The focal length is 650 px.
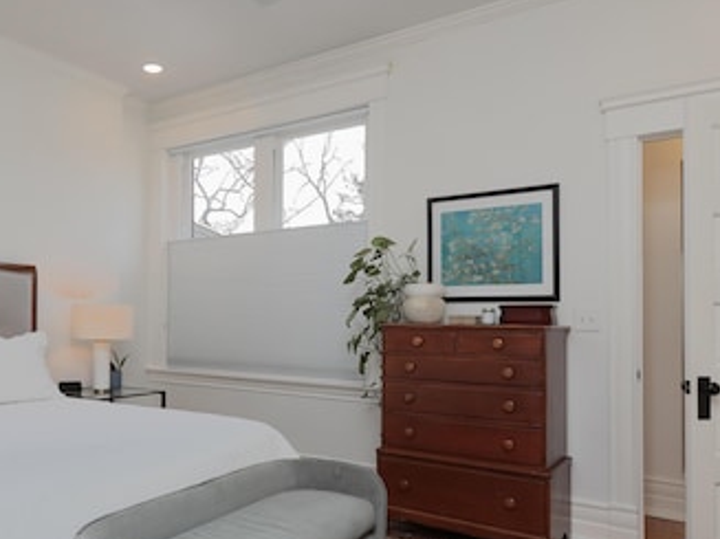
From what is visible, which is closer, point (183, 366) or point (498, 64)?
point (498, 64)

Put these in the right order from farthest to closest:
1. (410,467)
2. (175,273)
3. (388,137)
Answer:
(175,273), (388,137), (410,467)

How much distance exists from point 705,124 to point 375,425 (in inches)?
94.9

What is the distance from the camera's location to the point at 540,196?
3.81 metres

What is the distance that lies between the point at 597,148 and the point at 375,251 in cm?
135

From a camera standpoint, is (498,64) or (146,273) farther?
(146,273)

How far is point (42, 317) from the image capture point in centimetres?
424

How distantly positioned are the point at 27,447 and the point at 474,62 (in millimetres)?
3220

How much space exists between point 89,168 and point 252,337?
1760mm

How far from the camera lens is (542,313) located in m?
3.50

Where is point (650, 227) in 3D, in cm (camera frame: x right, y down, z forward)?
(179, -25, 454)

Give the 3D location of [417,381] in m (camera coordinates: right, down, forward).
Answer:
(0.28, 0.61, 3.57)

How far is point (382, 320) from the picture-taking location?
156 inches

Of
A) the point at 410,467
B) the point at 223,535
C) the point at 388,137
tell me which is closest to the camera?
the point at 223,535

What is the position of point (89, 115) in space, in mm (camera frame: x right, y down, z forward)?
(-2024, -1152, 4647)

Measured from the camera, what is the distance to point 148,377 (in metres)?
5.14

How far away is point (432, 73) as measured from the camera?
419 cm

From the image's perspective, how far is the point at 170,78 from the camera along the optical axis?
4750mm

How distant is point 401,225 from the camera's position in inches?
166

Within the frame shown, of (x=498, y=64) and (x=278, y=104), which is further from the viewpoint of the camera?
(x=278, y=104)

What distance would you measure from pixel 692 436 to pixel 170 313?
11.9ft

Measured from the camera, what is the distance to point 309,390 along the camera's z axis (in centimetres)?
449

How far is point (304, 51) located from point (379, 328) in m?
1.95
